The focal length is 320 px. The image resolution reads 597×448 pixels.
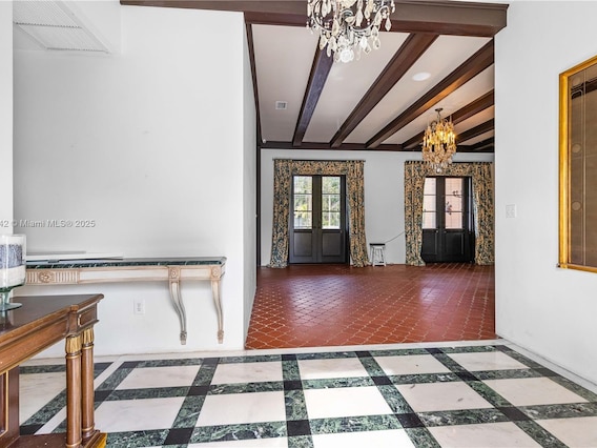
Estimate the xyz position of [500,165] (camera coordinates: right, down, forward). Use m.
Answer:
(1.98, -0.57, 3.17)

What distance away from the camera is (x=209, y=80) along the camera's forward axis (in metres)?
2.81

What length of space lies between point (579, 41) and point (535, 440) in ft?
8.74

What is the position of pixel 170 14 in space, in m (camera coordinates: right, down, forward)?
(-1.10, -1.81, 2.78)

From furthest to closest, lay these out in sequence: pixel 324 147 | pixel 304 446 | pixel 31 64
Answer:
1. pixel 324 147
2. pixel 31 64
3. pixel 304 446

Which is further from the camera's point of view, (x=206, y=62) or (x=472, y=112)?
(x=472, y=112)

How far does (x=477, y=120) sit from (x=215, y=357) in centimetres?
629

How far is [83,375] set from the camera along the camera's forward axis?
152 cm

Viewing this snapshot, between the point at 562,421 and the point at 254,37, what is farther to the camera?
the point at 254,37

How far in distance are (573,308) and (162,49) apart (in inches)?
153

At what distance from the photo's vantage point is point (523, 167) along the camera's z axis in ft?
9.44

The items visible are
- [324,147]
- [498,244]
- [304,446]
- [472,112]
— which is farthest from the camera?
[324,147]

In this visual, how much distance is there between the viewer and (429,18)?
9.68 ft

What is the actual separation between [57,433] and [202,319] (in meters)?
1.30

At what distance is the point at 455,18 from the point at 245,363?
3.56 m

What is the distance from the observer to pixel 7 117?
152 cm

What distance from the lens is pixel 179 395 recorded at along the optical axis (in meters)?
2.12

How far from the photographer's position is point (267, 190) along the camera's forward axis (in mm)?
7948

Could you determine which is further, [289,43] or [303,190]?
[303,190]

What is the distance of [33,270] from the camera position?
2275mm

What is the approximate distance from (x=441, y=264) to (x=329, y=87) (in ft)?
18.5

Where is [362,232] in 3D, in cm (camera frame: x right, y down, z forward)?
(155, 22, 791)

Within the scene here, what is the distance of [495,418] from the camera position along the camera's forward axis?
1.88 meters
